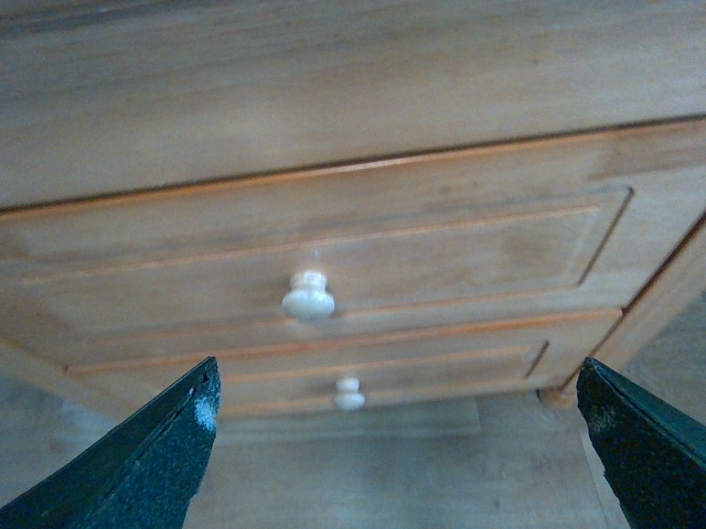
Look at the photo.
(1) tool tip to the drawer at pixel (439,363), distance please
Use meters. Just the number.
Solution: 0.232
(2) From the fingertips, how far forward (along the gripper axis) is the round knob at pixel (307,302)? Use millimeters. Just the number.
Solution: 95
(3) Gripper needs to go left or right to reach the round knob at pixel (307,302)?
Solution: left
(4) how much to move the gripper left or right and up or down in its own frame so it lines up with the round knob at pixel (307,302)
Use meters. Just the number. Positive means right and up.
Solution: [-0.030, -0.047]
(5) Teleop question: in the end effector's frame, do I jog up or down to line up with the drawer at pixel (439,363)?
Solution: down
